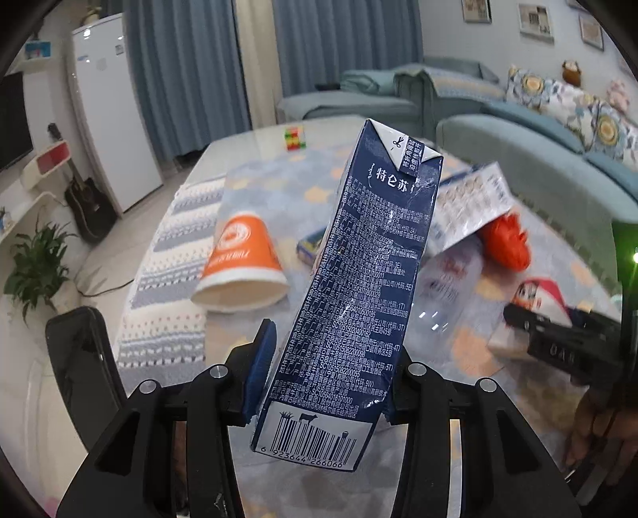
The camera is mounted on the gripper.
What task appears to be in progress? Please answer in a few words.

Picking up or moving a carton

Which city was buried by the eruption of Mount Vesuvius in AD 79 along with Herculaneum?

The city of Pompeii was buried along with Herculaneum.

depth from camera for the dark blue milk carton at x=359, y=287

8.5 cm

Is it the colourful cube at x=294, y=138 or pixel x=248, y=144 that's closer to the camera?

the colourful cube at x=294, y=138

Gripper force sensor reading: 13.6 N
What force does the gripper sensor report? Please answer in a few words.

13.6 N

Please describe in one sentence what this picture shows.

A black two-fingered gripper holds a dark blue carton above a cluttered table in a living room with blue-green sofas, curtains and a white refrigerator.

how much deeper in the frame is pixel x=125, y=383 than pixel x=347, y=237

9.1 cm

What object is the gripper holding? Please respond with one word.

Carton

